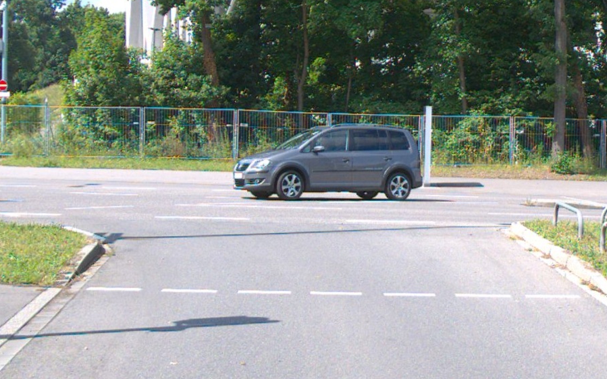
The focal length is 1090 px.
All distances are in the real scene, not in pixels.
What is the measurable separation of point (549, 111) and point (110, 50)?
57.9ft

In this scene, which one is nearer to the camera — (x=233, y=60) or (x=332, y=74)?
(x=233, y=60)

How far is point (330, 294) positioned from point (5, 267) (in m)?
3.26

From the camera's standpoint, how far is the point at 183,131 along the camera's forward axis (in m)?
43.8

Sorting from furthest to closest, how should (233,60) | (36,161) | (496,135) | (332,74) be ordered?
(332,74) → (233,60) → (496,135) → (36,161)

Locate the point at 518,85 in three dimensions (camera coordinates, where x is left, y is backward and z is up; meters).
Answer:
(-8.55, -42.80, 3.92)

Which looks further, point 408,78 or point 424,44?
point 424,44

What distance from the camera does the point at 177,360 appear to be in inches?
289

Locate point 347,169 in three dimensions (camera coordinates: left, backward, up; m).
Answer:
(-0.97, -24.33, 0.42)

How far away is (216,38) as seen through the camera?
4631 centimetres

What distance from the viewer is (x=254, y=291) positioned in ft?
34.1

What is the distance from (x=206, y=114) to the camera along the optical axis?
43.9 meters

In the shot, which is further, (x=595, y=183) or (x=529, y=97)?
(x=529, y=97)

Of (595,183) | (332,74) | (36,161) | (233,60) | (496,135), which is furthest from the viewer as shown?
(332,74)

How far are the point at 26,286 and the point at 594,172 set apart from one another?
31.4 metres

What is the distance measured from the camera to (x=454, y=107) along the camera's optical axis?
4339cm

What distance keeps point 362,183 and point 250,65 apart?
21.7 meters

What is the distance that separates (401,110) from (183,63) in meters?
8.78

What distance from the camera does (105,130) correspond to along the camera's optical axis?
42.9 m

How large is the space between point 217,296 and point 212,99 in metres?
32.9

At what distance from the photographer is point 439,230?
52.7 ft

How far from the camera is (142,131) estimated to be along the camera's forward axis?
43384mm

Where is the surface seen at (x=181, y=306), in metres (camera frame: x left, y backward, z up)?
(1.05, -9.64, -0.97)
